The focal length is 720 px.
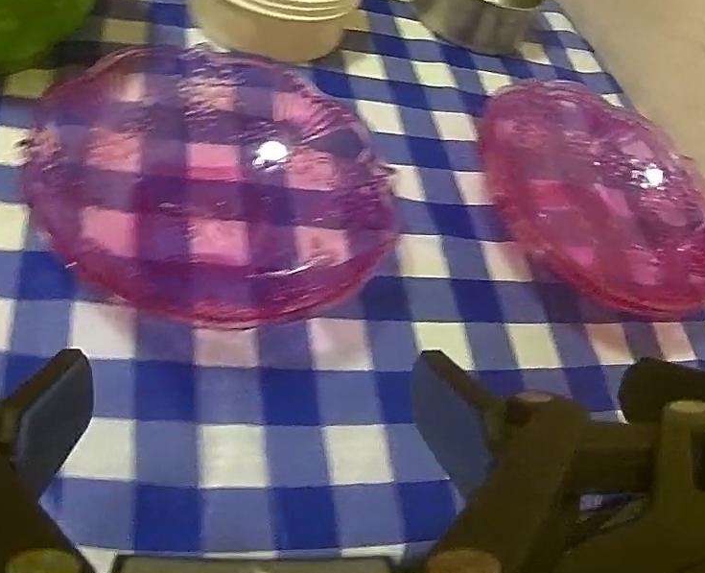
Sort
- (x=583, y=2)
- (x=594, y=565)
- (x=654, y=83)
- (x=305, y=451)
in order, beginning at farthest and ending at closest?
(x=583, y=2) → (x=654, y=83) → (x=305, y=451) → (x=594, y=565)

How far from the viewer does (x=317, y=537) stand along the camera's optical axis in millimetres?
277

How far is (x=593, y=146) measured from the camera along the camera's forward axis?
0.470 meters

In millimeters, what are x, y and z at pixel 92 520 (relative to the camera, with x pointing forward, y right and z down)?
(250, -95, 92)

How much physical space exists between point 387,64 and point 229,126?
0.146 m

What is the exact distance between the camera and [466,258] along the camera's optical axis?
1.307 feet

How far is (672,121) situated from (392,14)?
24.9 centimetres

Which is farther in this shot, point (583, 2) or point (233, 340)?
point (583, 2)

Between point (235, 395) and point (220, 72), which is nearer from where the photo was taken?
point (235, 395)

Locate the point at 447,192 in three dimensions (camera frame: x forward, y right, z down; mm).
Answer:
(426, 57, -55)

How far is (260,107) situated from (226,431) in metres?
0.201

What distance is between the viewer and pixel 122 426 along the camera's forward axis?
27.7cm

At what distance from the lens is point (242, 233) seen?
1.174 ft

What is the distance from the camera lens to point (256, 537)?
269mm

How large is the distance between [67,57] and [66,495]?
27.0 centimetres

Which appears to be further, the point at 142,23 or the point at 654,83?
the point at 654,83

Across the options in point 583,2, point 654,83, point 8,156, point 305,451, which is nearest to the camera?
point 305,451

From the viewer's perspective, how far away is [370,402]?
324mm

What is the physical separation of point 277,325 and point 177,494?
96mm

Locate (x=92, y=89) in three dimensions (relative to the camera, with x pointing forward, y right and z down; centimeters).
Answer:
(36.0, -14.1, -10.6)

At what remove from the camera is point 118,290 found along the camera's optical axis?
30.3cm

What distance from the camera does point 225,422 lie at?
294mm

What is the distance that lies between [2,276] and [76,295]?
36mm
